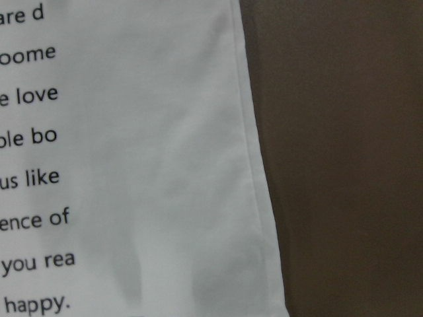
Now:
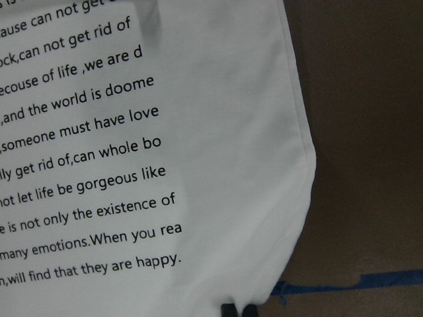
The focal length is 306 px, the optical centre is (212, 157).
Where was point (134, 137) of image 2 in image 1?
[20, 126]
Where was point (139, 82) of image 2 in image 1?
[35, 51]
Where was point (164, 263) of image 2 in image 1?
[44, 309]
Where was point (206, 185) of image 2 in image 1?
[115, 201]
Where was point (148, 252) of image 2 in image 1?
[23, 291]
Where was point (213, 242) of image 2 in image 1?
[118, 280]
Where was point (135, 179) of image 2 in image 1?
[14, 185]
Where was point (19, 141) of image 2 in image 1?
out of view
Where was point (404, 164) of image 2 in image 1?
[372, 188]
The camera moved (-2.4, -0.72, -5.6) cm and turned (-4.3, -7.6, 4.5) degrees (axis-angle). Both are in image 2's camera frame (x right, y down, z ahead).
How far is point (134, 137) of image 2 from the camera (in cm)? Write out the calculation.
In image 1: (20, 126)
Lens distortion: small
Corrected for the turn = (20, 126) rotated by (4.3, 7.6, -4.5) degrees = (69, 118)
Shift in x = 69 - 134 = -65 px
Pixels from centre = 69 - 212 = -143 px
Depth = (focal length * move right - pixels from centre * move ahead) / shift = (306 * (-2.4) - (-143) * (-5.6)) / (-65) = (-734.4 - 800.8) / (-65) = -1535.2 / (-65) = 23.6 cm
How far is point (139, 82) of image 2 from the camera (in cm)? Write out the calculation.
In image 1: (35, 51)
Lens distortion: small
Corrected for the turn = (35, 51) rotated by (4.3, 7.6, -4.5) degrees = (74, 45)
Shift in x = 74 - 139 = -65 px
Pixels from centre = 74 - 212 = -138 px
Depth = (focal length * move right - pixels from centre * move ahead) / shift = (306 * (-2.4) - (-138) * (-5.6)) / (-65) = (-734.4 - 772.8) / (-65) = -1507.2 / (-65) = 23.2 cm
